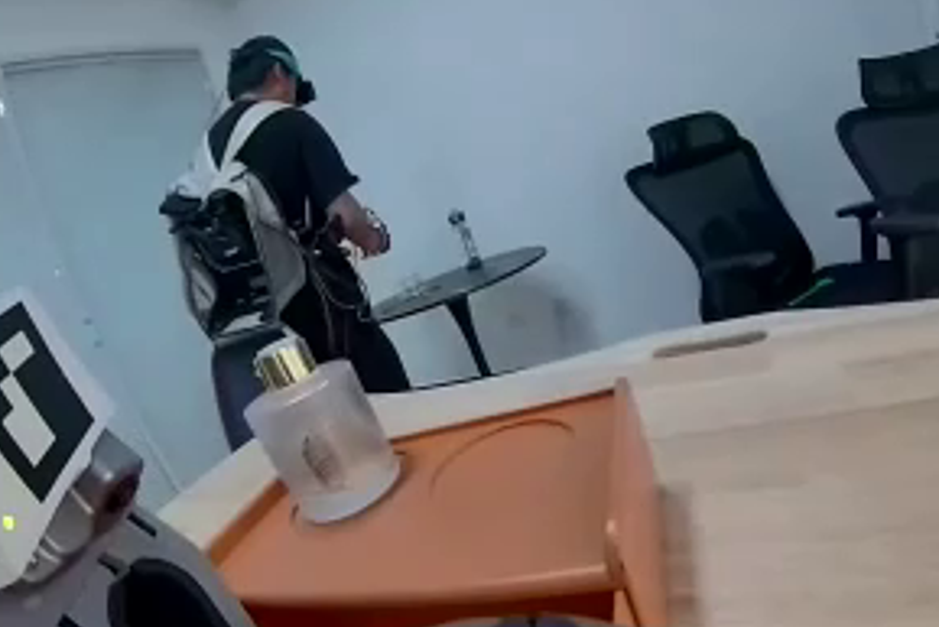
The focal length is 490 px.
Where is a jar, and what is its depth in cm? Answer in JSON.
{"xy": [323, 433], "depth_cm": 25.2}
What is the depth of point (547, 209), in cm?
204.4
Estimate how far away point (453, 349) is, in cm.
252.2
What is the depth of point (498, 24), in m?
1.754
